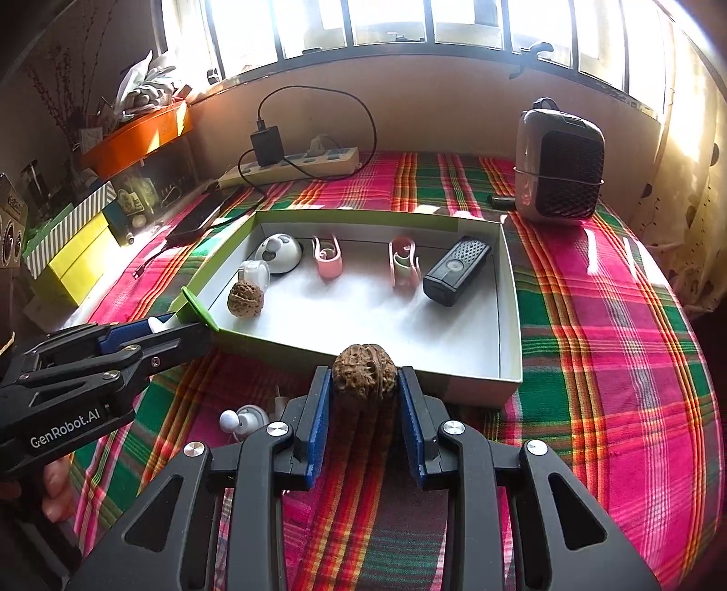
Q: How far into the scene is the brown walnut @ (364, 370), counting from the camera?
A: 10.9 centimetres
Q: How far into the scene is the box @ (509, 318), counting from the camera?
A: 16.0 centimetres
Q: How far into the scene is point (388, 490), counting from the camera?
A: 12.2 centimetres
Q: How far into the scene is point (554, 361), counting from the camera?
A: 15.5 centimetres
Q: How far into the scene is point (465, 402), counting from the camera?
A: 14.4 centimetres
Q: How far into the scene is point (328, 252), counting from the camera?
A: 23.6 centimetres
